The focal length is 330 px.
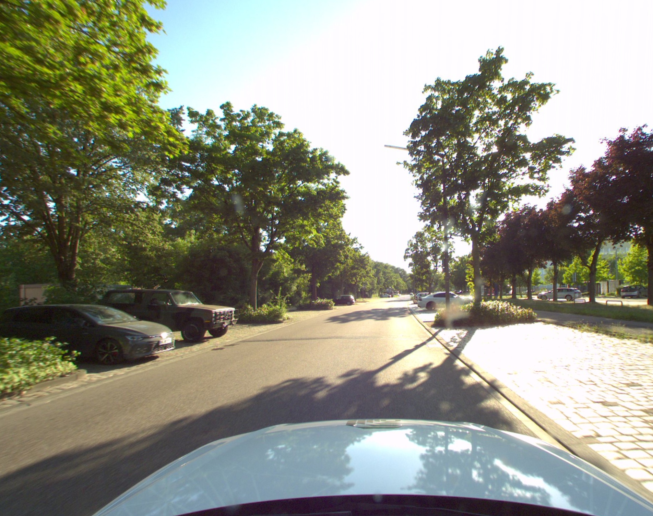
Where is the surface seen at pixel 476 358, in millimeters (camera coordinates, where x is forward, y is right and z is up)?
(7065, 3441, -2268)

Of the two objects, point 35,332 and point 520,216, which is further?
point 520,216

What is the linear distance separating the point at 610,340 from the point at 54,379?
12.7 metres

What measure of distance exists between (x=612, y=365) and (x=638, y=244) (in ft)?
58.4

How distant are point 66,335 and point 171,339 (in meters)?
2.25

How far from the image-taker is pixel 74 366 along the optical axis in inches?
299

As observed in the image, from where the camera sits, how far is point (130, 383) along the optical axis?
6.75 meters

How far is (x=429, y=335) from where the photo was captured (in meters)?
12.0

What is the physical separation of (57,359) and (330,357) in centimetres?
550

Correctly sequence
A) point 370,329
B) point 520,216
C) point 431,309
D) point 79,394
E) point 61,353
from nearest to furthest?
point 79,394 < point 61,353 < point 370,329 < point 431,309 < point 520,216

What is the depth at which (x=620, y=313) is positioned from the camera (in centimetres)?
1220

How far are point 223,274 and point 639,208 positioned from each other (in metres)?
27.9

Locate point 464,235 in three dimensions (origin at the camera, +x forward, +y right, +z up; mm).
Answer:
(14814, 6407, 1059)

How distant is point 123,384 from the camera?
6767 millimetres

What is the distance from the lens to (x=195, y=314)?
12026 millimetres

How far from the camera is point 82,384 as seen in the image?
22.8ft

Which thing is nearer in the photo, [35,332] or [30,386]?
[30,386]

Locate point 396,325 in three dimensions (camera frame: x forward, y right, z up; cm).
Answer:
(1595, 354, -329)

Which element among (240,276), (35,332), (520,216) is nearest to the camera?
(35,332)

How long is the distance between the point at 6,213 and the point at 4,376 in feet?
50.9

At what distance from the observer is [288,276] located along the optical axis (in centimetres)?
4463

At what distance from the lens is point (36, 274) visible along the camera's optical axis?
54.4 m
